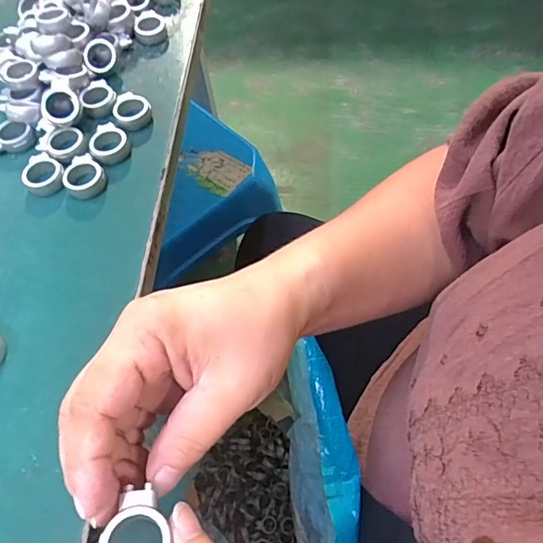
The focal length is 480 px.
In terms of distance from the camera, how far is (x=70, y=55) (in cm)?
35.3

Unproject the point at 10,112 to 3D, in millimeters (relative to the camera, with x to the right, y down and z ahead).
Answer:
(-184, -112, 338)

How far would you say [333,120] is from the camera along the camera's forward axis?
1345 mm

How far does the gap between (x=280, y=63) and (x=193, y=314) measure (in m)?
1.417

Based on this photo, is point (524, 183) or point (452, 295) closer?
point (524, 183)

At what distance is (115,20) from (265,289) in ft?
0.944

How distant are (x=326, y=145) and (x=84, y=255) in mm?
1075

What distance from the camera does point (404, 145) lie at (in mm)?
1289

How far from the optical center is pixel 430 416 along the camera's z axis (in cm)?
22.9

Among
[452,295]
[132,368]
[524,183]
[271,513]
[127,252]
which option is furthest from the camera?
[271,513]

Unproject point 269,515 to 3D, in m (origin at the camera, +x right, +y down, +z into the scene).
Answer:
(-0.002, 0.394, 0.775)

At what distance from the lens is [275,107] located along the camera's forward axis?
137.0 centimetres

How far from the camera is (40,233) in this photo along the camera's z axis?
30.4cm

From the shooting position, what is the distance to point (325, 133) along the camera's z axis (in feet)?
4.296

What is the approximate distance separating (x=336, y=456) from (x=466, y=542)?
0.458 ft

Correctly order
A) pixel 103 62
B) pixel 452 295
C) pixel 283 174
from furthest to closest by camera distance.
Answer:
pixel 283 174
pixel 103 62
pixel 452 295

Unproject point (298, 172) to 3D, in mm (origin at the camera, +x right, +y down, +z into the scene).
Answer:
(70, -257, 1243)

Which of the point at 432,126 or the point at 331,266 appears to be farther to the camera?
the point at 432,126

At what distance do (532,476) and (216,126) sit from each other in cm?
60.9

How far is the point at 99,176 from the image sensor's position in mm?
310

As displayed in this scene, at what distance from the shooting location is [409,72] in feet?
4.609

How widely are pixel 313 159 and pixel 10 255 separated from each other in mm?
1048

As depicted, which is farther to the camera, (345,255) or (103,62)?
(103,62)
